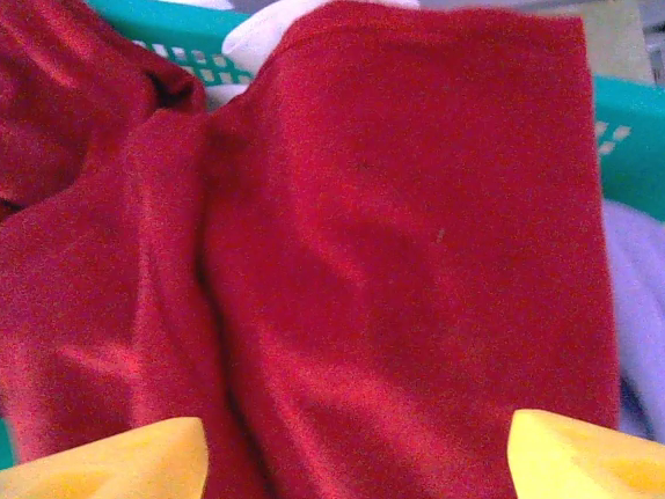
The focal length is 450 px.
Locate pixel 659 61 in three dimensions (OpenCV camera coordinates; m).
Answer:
(0.245, -0.141, 0.327)

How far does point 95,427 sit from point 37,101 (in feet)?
0.517

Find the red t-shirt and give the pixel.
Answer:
[404, 269]

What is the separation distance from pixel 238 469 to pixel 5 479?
2.74 inches

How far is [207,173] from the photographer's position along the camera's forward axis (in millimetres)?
172

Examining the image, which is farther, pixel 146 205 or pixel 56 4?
pixel 56 4

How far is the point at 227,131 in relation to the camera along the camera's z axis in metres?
0.187

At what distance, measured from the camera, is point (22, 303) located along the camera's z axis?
6.84 inches

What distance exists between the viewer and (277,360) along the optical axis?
12.5 cm

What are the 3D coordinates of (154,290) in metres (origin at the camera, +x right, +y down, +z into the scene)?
(-0.056, 0.013, 0.144)

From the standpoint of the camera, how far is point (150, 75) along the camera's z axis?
0.736 ft

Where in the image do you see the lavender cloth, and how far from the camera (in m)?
(664,338), 0.145 m

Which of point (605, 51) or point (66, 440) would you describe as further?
point (605, 51)

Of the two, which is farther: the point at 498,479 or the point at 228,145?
the point at 228,145

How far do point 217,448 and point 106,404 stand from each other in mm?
62

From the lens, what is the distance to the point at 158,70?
22.5cm

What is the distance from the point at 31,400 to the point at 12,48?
16.5cm

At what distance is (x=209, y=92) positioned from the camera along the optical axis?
9.24 inches

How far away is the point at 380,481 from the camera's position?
0.115 meters
